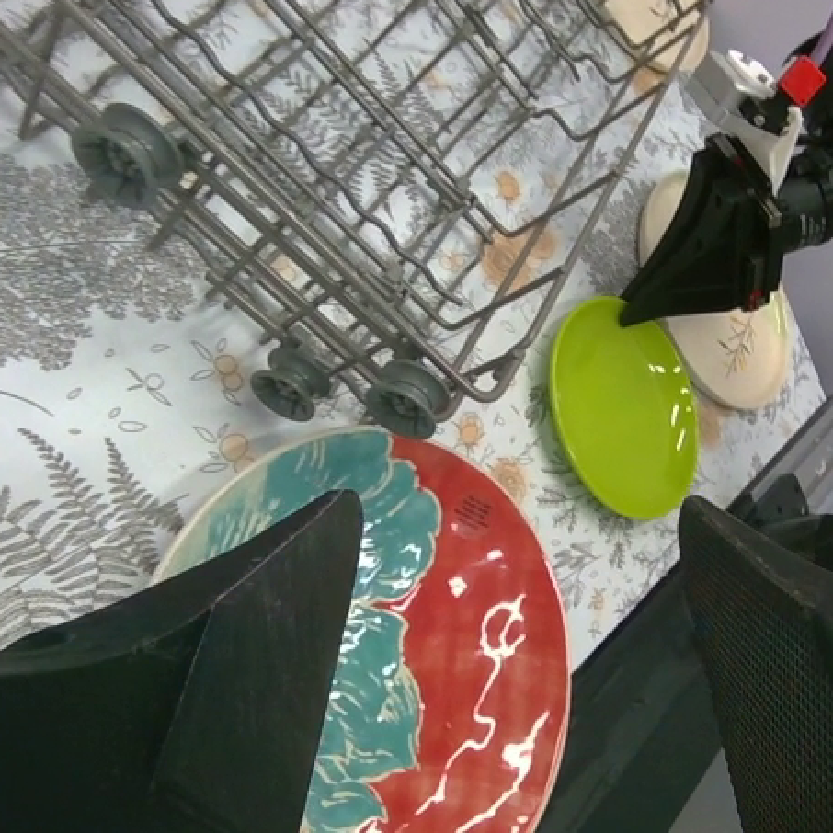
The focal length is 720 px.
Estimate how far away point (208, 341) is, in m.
0.31
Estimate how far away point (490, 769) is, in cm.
34.3
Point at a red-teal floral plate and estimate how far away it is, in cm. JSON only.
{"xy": [447, 708], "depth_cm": 34.1}
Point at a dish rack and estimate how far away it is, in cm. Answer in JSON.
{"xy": [320, 127], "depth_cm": 37.7}
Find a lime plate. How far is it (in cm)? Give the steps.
Pixel: (622, 399)
Endpoints: (588, 302), (659, 515)
Apparent span = √((659 − 588)² + (515 − 302)²) = 225 px
Physical span ≈ 15.0 cm
Distance from the camera = focal length × physical span / apparent span = 720 × 15.0 / 225 = 48.0 cm
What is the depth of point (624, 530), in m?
0.47
